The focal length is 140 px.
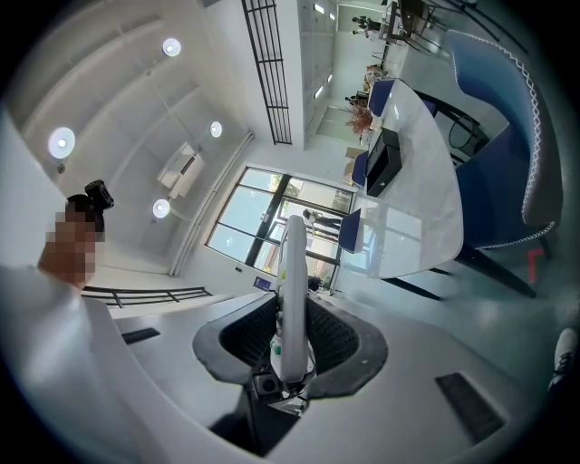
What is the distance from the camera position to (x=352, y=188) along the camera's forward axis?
416.7 cm

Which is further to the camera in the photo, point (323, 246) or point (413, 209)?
point (323, 246)

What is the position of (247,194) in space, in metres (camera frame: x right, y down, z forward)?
(-1.576, -1.266, 4.668)

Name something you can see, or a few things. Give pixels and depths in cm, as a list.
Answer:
- remote (292,291): 9.6 cm

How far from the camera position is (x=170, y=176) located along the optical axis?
295.7 centimetres

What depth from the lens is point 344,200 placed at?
172.21 inches

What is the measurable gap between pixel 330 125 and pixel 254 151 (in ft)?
10.460

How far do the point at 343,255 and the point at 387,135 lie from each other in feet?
12.267

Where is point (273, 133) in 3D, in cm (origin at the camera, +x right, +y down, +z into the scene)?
(-70.0, -357.1, 444.8)

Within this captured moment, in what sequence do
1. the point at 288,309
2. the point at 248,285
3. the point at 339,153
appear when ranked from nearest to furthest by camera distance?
the point at 288,309 < the point at 248,285 < the point at 339,153

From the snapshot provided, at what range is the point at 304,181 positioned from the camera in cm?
465.5

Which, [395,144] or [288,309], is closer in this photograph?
[288,309]

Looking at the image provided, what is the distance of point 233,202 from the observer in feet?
15.125

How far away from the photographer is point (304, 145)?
4552mm

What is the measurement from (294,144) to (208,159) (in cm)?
322.1

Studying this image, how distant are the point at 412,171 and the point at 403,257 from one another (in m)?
0.280

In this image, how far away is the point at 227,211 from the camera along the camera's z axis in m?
4.532

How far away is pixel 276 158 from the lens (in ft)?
15.288
